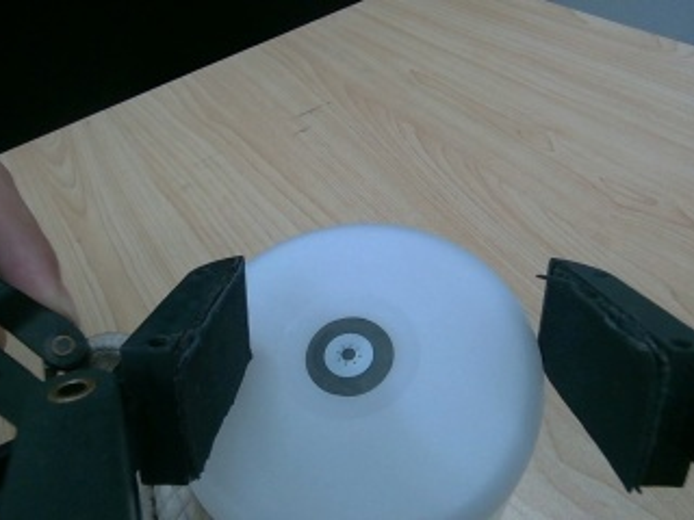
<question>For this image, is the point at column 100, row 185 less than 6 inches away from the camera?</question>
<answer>no</answer>
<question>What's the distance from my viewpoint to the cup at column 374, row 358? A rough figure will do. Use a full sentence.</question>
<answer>The camera is separated from the cup at column 374, row 358 by 3 inches.</answer>
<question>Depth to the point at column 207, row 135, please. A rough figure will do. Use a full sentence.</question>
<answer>Judging by eye, the point at column 207, row 135 is 15 inches from the camera.</answer>
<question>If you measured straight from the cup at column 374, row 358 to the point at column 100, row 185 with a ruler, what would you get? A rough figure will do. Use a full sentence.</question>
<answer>Taking depth into account, the cup at column 374, row 358 and the point at column 100, row 185 are 14 inches apart.</answer>
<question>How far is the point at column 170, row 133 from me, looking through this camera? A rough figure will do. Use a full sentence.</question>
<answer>The point at column 170, row 133 lies at roughly 16 inches from the camera.</answer>
